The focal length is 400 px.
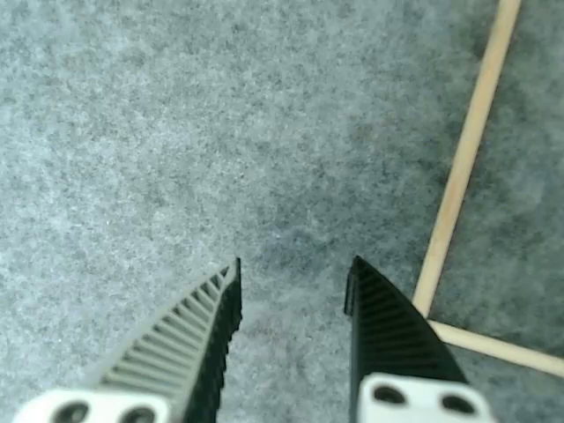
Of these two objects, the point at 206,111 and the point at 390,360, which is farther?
the point at 206,111

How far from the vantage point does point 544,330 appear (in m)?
0.120

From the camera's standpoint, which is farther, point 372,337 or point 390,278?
point 390,278

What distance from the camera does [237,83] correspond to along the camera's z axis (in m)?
0.116

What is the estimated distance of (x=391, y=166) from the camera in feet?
0.380

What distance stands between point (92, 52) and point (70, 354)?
0.099 metres

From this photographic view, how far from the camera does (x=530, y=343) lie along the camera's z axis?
0.120m

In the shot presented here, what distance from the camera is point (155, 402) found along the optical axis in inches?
2.71

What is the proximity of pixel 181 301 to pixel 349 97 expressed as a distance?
72 mm

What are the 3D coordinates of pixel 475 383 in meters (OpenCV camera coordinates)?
(0.062, 0.054, 0.124)

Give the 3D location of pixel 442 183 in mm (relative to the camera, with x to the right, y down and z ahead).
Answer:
(49, -7, 116)

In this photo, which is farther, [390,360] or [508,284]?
[508,284]

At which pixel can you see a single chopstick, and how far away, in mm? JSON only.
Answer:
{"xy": [467, 167], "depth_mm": 112}

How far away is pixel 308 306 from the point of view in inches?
4.95

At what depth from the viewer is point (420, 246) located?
0.393 ft

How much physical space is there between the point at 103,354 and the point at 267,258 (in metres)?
0.067

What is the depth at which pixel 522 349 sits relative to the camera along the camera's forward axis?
0.119 m

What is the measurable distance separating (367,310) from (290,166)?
4.6 cm
